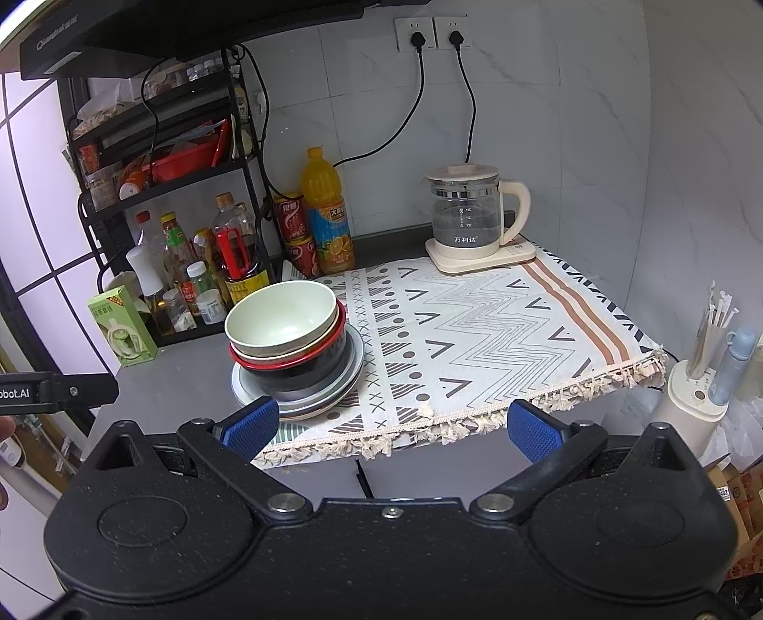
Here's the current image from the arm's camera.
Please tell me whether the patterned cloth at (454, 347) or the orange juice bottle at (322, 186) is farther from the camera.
The orange juice bottle lies farther out.
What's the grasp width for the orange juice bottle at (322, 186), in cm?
Just about 7.6 centimetres.
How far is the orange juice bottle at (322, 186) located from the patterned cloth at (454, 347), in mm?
Looks like 398 millimetres.
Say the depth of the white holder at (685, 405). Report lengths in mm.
I'd estimate 594 millimetres.
